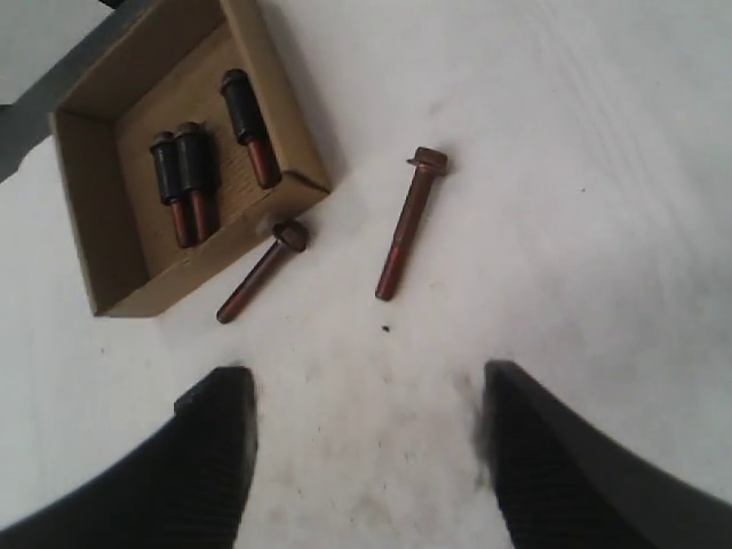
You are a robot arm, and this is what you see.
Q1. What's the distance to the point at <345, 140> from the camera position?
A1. about 29.6 centimeters

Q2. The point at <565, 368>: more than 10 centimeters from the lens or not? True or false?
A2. true

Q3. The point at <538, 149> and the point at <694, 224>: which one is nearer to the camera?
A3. the point at <694, 224>

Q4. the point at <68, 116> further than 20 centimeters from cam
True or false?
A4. true

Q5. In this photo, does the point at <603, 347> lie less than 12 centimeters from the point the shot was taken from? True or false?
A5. false

